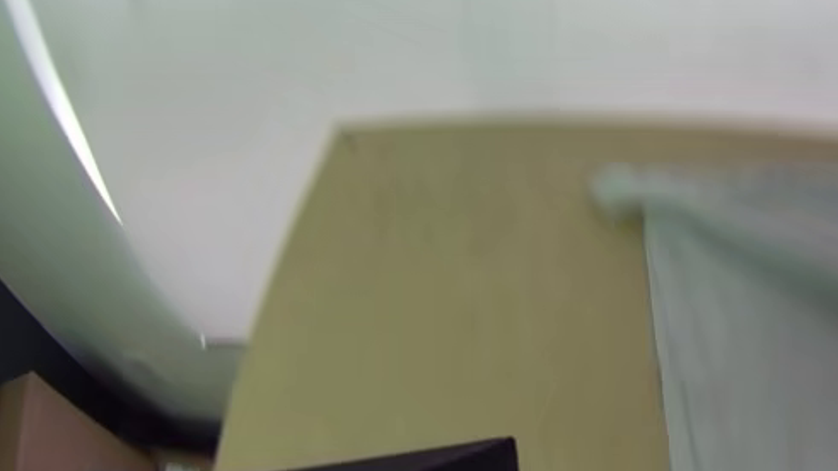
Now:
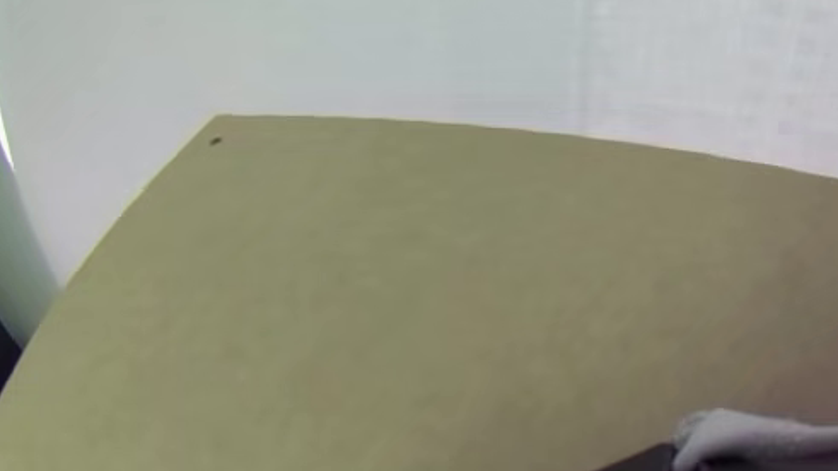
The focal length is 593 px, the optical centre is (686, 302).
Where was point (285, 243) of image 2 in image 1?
[436, 193]
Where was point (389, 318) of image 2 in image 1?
[505, 217]
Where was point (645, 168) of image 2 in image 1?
[603, 136]
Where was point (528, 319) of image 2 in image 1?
[565, 209]
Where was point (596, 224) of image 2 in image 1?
[585, 167]
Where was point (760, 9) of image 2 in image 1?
[652, 49]
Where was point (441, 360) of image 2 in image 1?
[533, 229]
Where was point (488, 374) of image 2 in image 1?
[554, 231]
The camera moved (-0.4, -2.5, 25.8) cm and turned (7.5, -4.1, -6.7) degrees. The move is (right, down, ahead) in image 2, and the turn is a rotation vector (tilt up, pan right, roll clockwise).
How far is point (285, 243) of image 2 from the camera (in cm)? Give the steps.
Same point in image 1: (436, 193)
Lens distortion: too large to triangulate
Depth ≈ 18.1 cm
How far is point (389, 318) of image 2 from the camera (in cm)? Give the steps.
Same point in image 1: (505, 217)
Lens distortion: too large to triangulate
Depth ≈ 16.6 cm
